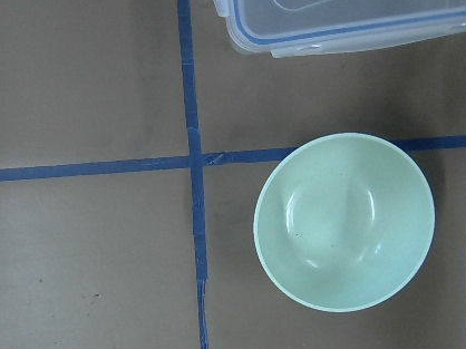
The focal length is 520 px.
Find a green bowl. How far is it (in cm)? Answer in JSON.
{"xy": [345, 214], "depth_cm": 44.2}
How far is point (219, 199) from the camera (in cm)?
44.2
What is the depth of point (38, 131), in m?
0.429
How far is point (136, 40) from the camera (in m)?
0.416
